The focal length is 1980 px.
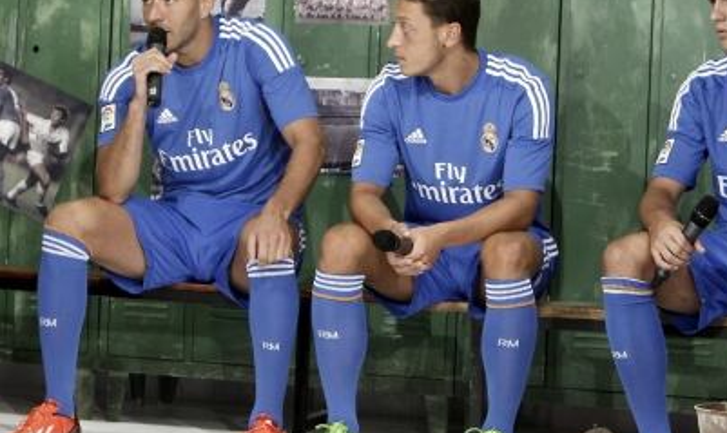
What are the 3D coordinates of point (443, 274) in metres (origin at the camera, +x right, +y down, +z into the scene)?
(0.19, 0.14, 4.72)

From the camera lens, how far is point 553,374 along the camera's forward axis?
17.7 ft

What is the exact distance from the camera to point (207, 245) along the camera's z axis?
4887 millimetres

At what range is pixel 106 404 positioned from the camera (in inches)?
221

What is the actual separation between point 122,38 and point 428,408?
4.51 ft

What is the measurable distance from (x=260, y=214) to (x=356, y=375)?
1.55ft

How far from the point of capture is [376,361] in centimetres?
551

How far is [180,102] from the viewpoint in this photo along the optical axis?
501 centimetres

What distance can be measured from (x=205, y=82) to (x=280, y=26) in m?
0.61

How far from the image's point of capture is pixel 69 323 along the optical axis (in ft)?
15.6

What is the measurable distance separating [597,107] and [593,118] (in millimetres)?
31

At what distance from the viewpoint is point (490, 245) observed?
4.51 m

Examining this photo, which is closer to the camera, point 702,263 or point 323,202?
point 702,263

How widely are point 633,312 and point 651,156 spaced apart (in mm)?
965

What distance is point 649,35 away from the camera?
17.4 feet

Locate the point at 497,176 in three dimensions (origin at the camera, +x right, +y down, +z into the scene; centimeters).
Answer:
(32, -10, 473)

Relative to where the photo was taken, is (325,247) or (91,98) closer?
(325,247)

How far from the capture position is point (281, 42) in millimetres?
4999

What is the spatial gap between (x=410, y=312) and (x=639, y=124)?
0.96 meters

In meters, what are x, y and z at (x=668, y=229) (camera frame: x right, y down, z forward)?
(0.68, 0.03, 4.38)
